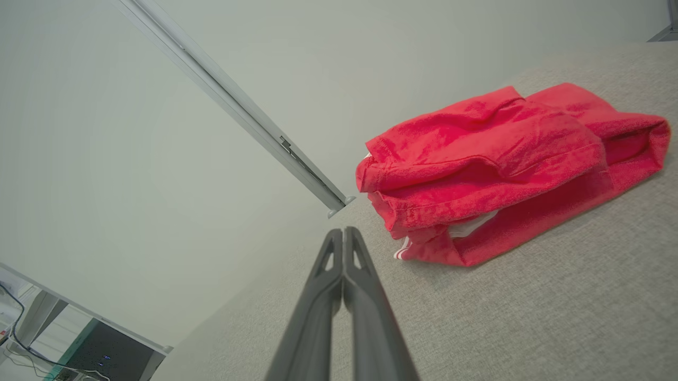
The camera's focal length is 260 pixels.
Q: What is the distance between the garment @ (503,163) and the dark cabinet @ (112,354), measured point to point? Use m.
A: Roughly 2.373 metres.
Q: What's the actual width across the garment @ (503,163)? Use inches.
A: Roughly 4.8 inches.
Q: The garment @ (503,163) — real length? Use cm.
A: Roughly 18.1 centimetres.
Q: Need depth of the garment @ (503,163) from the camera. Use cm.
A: Roughly 17.0 centimetres.
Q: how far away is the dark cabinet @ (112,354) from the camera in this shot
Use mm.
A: Roughly 1644 millimetres.
